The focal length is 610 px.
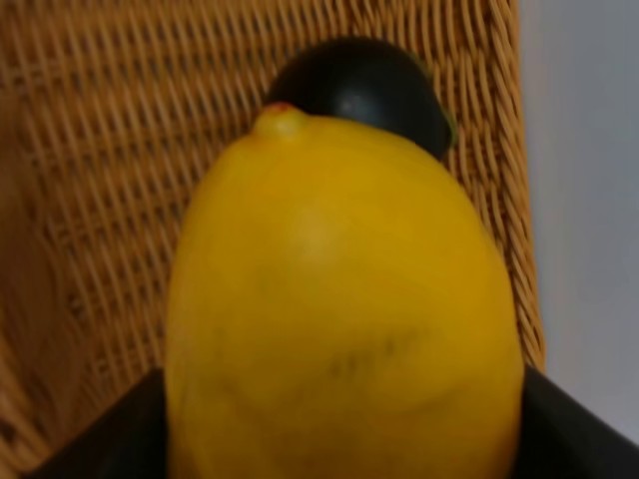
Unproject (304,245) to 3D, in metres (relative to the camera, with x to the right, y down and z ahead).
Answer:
(-0.002, 0.001, 0.083)

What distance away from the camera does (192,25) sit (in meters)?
0.201

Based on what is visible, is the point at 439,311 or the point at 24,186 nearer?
the point at 439,311

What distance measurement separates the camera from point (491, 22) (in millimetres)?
211

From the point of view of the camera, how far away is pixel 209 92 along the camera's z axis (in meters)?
0.207

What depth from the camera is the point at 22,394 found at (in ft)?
0.452

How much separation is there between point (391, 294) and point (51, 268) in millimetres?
131

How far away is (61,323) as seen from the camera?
18.0 centimetres

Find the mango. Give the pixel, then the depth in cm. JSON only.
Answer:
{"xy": [339, 300], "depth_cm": 8.3}

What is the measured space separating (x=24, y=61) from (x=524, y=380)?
159mm

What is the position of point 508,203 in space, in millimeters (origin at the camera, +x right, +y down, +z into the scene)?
(70, -15, 228)

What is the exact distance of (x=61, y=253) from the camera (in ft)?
0.613

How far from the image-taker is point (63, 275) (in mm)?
187

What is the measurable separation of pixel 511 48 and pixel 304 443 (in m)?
0.176

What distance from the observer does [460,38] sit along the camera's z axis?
21.8 centimetres

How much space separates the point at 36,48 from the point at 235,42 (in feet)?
0.206

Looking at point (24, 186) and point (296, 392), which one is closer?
point (296, 392)

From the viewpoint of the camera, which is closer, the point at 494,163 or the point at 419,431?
the point at 419,431
